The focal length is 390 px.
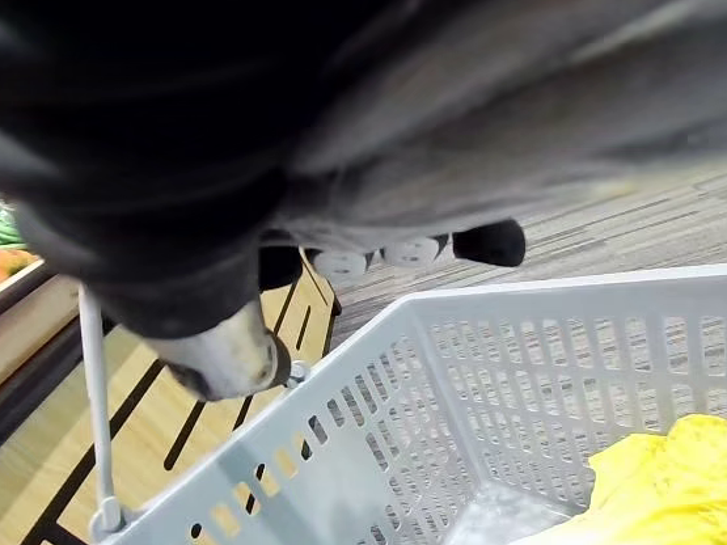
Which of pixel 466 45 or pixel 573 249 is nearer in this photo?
pixel 466 45

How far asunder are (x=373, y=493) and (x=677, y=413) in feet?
0.646

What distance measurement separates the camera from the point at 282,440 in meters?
0.244

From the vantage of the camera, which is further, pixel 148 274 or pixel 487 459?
pixel 487 459

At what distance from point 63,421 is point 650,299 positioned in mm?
569

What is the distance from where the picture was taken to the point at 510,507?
13.39 inches

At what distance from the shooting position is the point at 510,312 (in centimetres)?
28.4

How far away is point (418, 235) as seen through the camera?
76 mm

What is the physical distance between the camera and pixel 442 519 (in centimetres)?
33.2

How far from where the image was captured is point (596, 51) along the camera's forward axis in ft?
0.157

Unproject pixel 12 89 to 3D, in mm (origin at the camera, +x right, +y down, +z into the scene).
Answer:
(-40, -21, 44)

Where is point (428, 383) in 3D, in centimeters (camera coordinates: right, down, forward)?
(5.5, 9.4, 33.7)

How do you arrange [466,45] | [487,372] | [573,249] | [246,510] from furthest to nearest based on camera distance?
[573,249]
[487,372]
[246,510]
[466,45]

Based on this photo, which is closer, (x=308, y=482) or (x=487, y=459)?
(x=308, y=482)

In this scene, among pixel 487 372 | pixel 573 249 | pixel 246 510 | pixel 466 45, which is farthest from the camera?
pixel 573 249

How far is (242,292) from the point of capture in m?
0.079

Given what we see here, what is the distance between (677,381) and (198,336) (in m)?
0.265

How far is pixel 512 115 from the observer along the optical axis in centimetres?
5.4

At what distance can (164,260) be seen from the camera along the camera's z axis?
64mm

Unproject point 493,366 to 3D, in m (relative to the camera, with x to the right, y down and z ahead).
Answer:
(0.099, 0.072, 0.310)

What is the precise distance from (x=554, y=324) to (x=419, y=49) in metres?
0.253

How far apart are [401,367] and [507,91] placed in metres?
0.287
